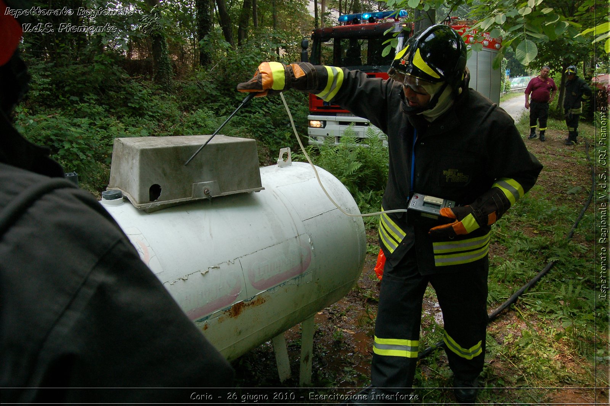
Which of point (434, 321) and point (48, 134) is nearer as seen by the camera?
point (434, 321)

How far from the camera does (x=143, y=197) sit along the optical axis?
1.99 m

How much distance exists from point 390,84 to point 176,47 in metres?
11.0

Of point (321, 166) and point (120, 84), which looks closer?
point (321, 166)

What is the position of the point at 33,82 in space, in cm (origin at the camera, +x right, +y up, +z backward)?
(-457, 203, -708)

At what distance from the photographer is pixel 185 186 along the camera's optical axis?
213 cm

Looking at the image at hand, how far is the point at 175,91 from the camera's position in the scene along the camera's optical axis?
991cm

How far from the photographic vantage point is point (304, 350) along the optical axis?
2.87 metres

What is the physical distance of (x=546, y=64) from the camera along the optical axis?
14.1m

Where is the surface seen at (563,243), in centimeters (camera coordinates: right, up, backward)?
(305, -47, -496)

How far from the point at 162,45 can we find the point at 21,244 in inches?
401

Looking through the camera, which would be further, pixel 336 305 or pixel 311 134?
pixel 311 134

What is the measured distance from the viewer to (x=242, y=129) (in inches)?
314

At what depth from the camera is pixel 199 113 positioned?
856 cm

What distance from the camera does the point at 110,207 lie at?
2.03 meters

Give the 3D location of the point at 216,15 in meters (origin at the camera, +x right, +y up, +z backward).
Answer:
(-3.27, 6.93, -15.55)

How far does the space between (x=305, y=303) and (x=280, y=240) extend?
0.47 meters

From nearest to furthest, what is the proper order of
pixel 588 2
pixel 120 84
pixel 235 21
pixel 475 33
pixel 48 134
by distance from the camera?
pixel 588 2 → pixel 475 33 → pixel 48 134 → pixel 120 84 → pixel 235 21

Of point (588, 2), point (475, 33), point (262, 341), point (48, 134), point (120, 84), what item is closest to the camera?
point (262, 341)

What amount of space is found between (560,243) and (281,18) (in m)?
16.3

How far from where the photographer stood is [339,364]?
10.5 ft

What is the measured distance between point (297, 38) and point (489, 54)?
7.27m

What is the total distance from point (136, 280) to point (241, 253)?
151cm
